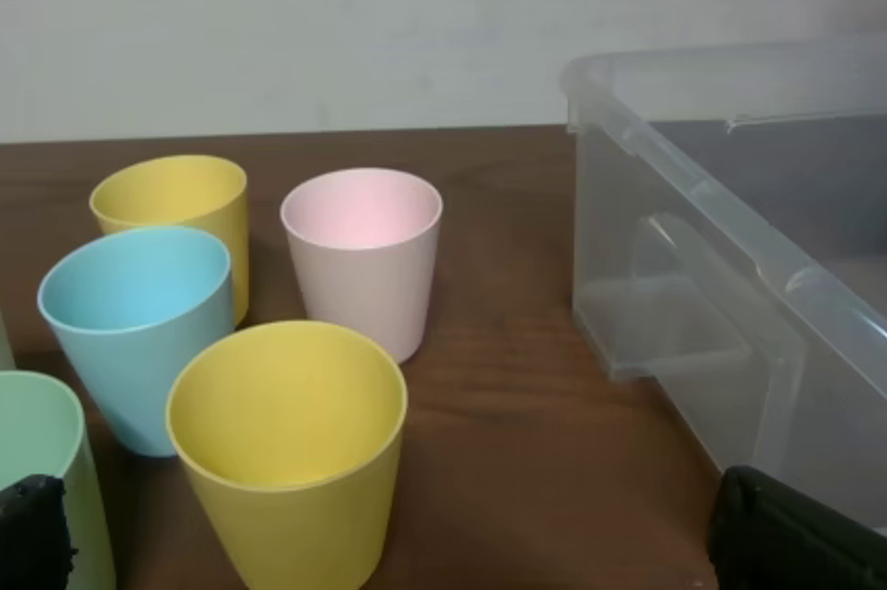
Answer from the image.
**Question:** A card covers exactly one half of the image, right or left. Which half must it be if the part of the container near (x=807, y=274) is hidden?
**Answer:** Right.

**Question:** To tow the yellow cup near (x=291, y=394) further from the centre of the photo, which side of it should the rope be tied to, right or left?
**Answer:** Left.

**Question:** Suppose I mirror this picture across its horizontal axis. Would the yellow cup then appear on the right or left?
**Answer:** Left.

